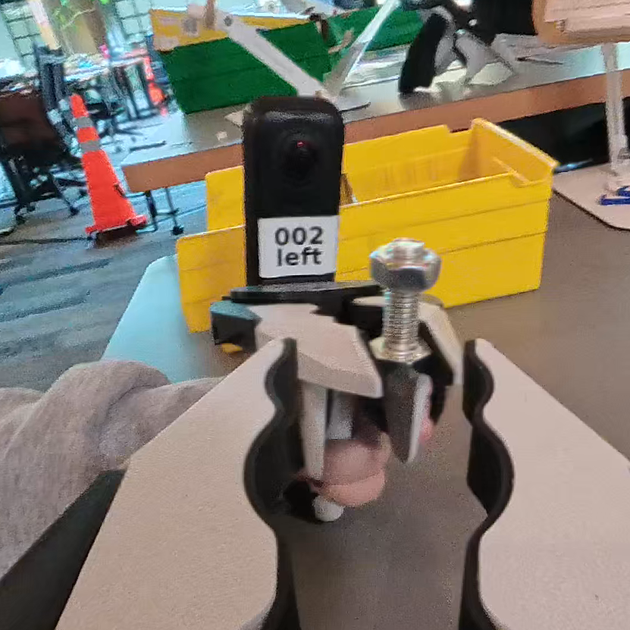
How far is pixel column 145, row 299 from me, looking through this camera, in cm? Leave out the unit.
67.5

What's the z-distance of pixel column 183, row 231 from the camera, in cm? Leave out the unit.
355.6

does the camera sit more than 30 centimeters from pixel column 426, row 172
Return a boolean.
true

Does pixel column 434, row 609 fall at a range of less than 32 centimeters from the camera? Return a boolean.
true

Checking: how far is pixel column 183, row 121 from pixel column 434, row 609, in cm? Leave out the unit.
95.9

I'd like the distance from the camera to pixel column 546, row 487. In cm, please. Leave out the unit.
8.5

